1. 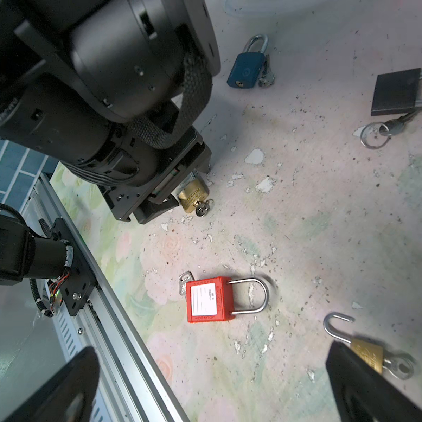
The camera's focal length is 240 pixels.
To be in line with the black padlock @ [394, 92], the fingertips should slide 15 centimetres right.
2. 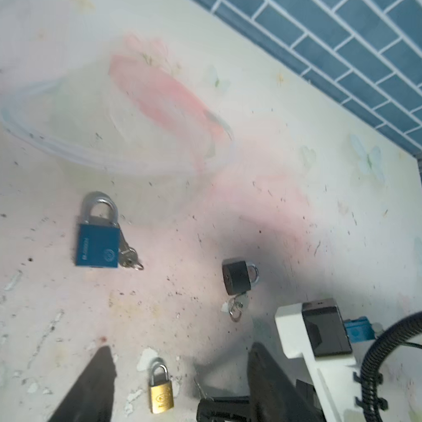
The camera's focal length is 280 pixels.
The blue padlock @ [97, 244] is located 17 centimetres from the end effector's fingertips.
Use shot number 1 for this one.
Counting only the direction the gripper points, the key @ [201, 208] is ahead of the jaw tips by 20 centimetres.
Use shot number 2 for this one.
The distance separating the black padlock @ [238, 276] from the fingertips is 24 centimetres.
